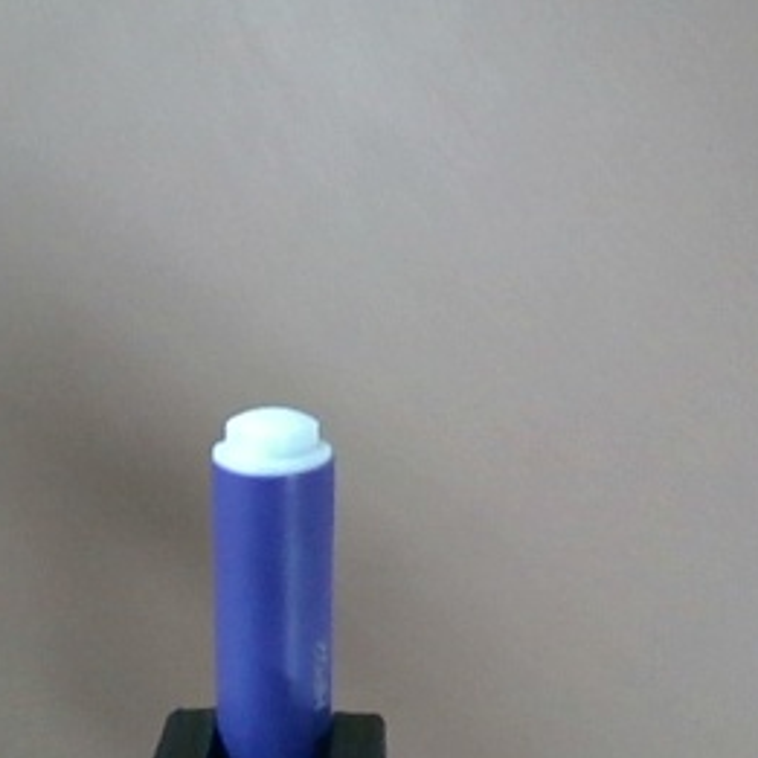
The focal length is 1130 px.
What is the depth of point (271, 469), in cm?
14.0
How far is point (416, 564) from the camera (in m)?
0.396
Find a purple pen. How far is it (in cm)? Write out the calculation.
Pixel: (271, 463)
Edge pixels: (219, 724), (329, 724)
Size in the image = 329 − 219 = 110 px
Real size ≈ 1.5 cm
Depth = focal length × real size / size in the image = 1130 × 1.5 / 110 = 15.4 cm
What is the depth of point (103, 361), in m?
0.374
